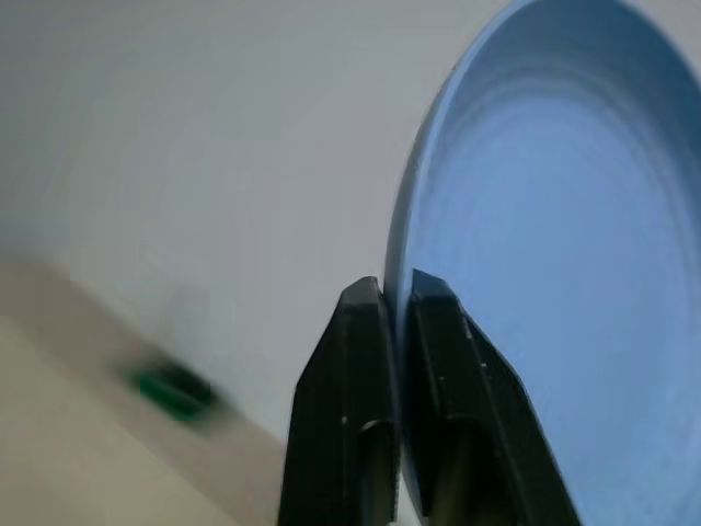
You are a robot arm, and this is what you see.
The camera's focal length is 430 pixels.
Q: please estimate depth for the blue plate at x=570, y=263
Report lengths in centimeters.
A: approximately 14.7 cm
